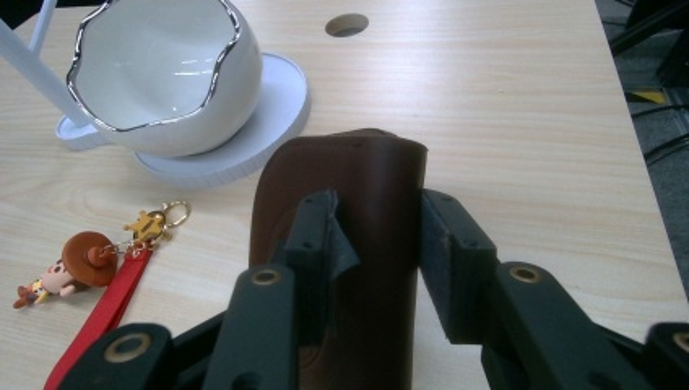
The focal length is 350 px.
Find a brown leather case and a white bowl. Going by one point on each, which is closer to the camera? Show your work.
Brown leather case: at (364, 163), depth ~ 9.4 cm
White bowl: at (163, 77), depth ~ 29.5 cm
Compare the depths: 9.4 < 29.5
Closer to the camera: brown leather case
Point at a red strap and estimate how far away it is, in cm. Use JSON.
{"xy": [104, 319], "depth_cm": 22.0}
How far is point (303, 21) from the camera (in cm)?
41.7
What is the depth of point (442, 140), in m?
0.27
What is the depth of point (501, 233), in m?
0.22
